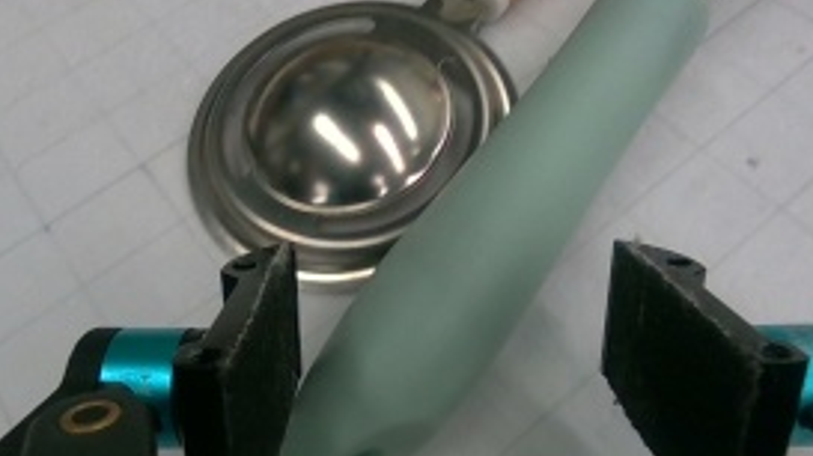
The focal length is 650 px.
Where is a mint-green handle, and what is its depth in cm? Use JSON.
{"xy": [486, 251], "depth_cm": 10.8}
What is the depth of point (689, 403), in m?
0.071
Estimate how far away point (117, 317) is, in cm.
13.0
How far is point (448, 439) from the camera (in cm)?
11.4
